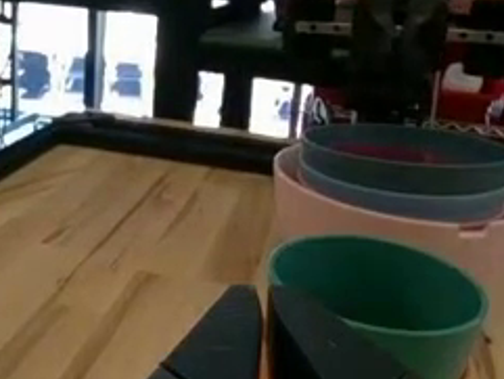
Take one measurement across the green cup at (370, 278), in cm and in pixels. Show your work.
Real span ≈ 7.1 cm
Edge pixels: (306, 238), (474, 345)
Span in the image = √((474 - 306)² + (345 - 238)²) = 199 px
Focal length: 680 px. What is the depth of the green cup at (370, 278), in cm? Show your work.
Depth = focal length × real span / span in the image = 680 × 7.1 / 199 = 24.3 cm
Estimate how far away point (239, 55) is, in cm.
107.5
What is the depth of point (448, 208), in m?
0.42
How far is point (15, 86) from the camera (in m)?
3.42
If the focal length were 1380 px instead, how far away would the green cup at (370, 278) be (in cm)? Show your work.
Depth = focal length × real span / span in the image = 1380 × 7.1 / 199 = 49.2 cm
